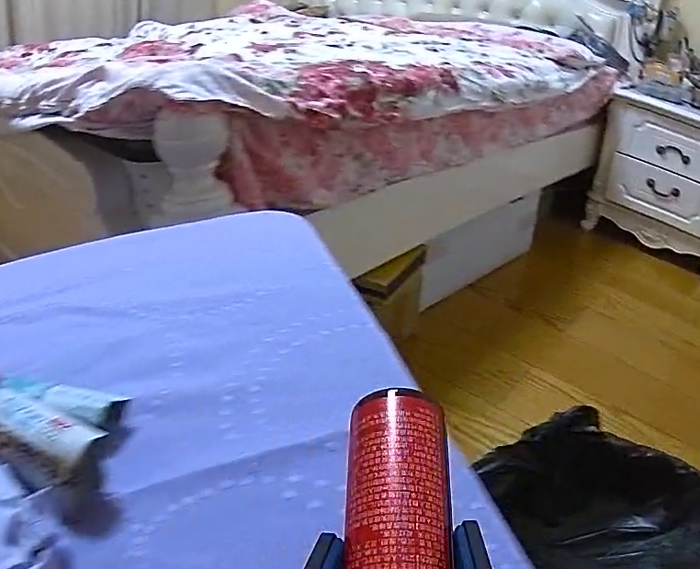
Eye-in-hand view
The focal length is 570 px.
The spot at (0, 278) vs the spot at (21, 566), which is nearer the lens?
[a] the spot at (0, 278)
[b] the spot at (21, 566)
b

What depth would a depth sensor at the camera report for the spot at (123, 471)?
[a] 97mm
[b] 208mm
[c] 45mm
b

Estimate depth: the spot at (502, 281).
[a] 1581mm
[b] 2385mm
a

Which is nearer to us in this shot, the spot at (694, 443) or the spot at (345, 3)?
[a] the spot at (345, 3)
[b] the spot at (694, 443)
b

